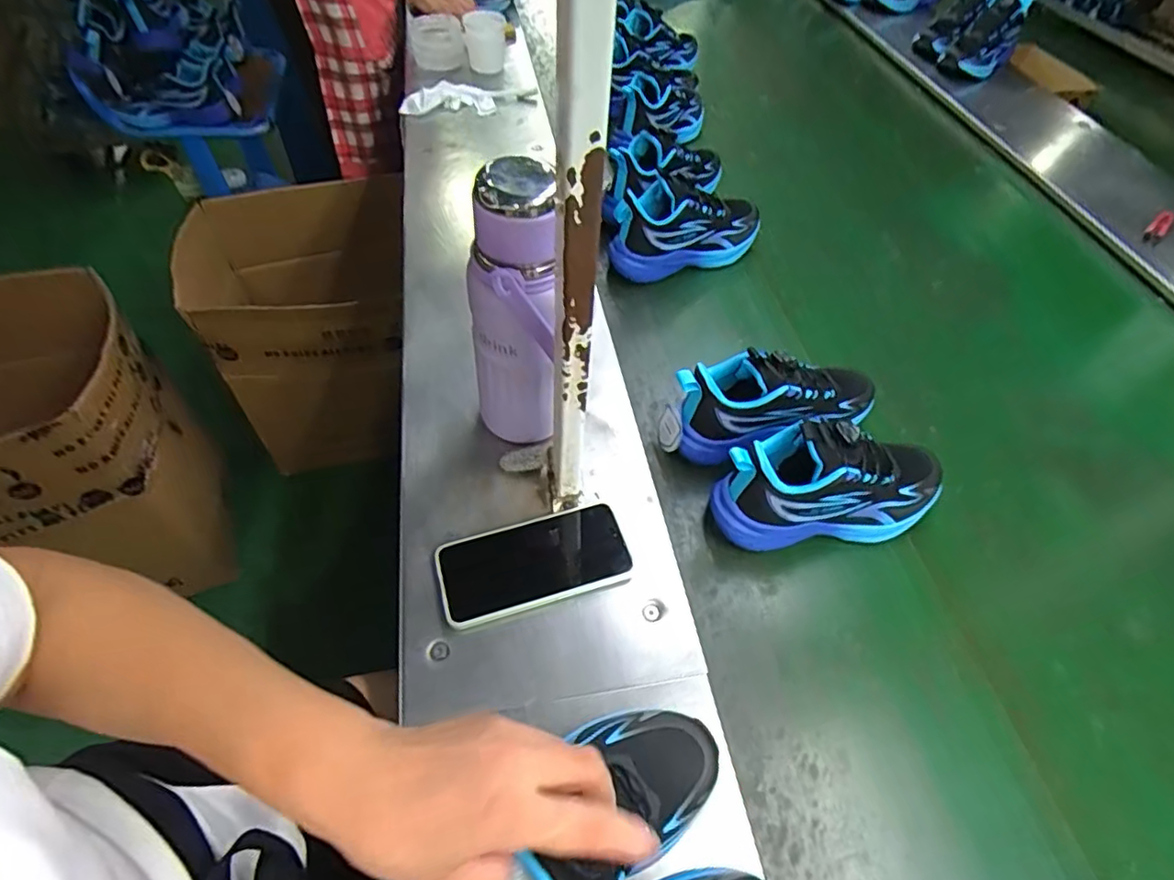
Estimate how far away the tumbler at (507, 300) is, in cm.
50.4
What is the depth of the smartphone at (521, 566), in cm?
51.6
